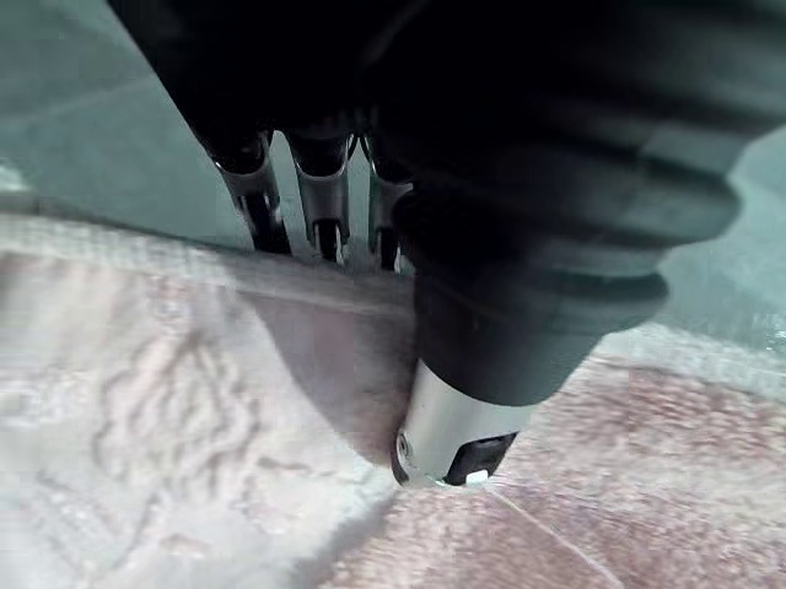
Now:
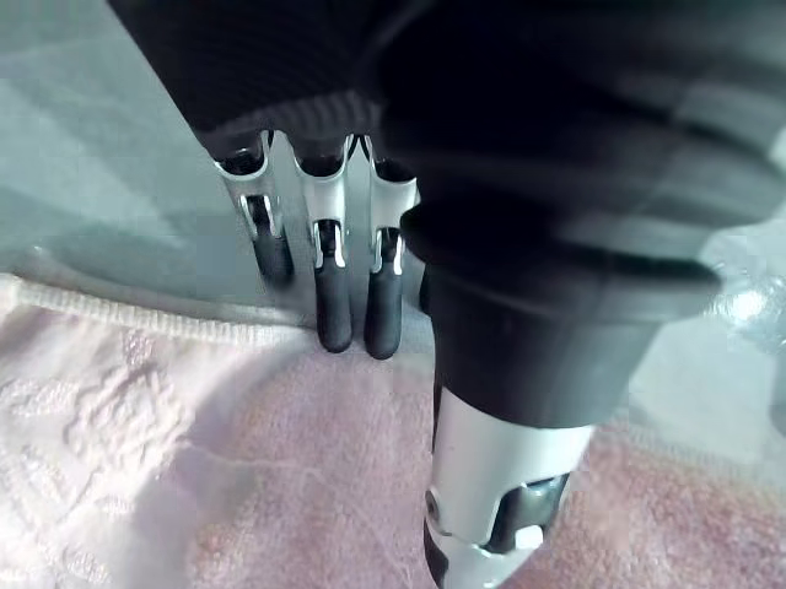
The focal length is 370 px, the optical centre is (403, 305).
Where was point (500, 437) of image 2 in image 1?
on the gripper
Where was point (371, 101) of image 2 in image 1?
on the gripper
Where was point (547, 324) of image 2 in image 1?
on the gripper
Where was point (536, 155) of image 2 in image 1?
on the gripper
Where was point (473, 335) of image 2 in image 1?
on the gripper
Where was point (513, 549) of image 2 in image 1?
on the gripper
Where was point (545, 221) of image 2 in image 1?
on the gripper
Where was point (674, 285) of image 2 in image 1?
on the gripper
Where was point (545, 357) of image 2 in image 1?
on the gripper
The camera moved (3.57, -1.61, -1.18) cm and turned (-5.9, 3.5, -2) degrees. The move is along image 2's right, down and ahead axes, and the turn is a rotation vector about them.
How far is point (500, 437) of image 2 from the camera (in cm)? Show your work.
Match in image 1: it moves with the camera, so can't triangulate
Estimated depth: about 6.2 cm
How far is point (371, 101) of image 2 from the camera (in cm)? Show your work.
Match in image 1: it moves with the camera, so can't triangulate
Estimated depth: about 5.9 cm
